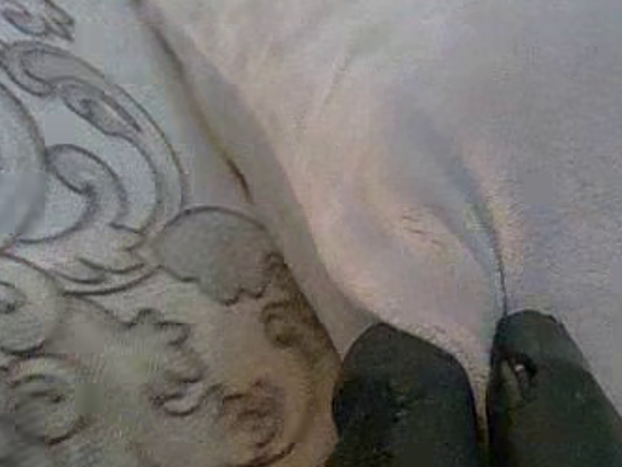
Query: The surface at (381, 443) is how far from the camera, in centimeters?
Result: 6.7
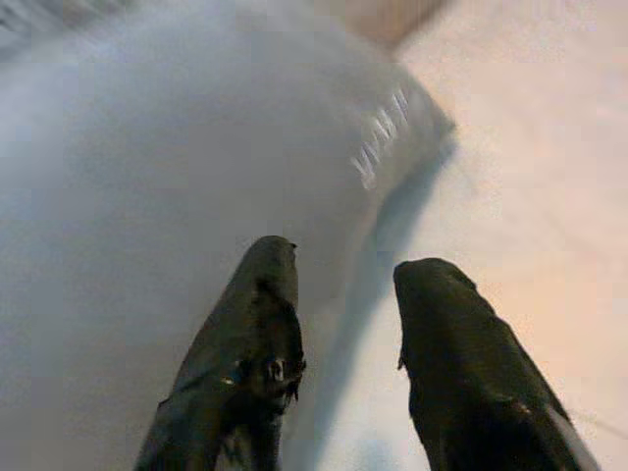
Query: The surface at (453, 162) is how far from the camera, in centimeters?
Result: 35.4
